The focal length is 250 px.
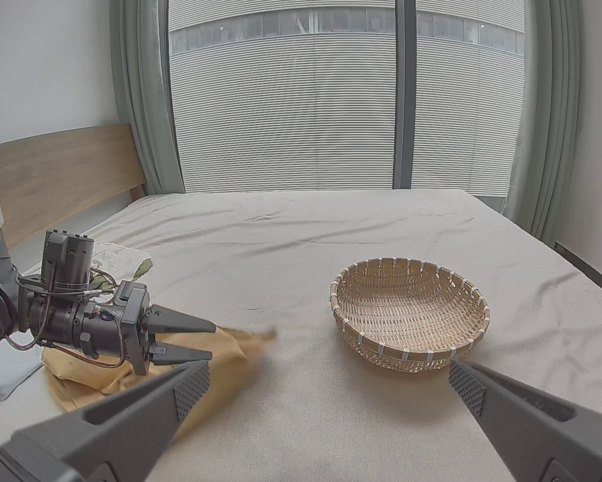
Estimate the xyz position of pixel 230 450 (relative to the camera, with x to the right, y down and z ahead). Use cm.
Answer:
(-9.6, 26.5, 26.5)

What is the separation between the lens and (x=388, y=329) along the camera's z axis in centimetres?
44.2

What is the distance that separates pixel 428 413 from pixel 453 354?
0.091 metres

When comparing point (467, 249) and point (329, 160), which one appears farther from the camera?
point (329, 160)

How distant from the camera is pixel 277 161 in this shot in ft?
4.842

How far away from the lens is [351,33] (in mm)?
1139

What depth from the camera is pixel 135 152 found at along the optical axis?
4.630 ft

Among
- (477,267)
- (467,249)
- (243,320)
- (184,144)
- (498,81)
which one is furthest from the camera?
(184,144)

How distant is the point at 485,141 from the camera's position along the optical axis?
1166mm

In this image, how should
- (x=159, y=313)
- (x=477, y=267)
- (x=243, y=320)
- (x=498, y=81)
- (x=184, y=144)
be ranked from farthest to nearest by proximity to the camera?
(x=184, y=144) > (x=498, y=81) > (x=477, y=267) > (x=243, y=320) > (x=159, y=313)

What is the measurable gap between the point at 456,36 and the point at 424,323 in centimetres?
148.8

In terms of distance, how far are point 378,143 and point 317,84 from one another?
1.599ft

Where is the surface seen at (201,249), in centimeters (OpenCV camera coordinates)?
(-32.0, 2.7, 79.3)

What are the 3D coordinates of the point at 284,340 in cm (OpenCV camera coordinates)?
(-3.2, 17.6, 43.5)

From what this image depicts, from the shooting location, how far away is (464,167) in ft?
4.120

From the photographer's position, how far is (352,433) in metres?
0.270

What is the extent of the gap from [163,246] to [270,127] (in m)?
0.934

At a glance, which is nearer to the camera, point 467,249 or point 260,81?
point 467,249

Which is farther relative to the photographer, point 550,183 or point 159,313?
point 550,183

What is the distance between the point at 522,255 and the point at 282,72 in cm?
143.4

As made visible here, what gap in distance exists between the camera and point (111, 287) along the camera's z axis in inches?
24.28

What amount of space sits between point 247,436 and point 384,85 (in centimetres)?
158.4

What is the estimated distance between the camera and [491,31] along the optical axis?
902 mm
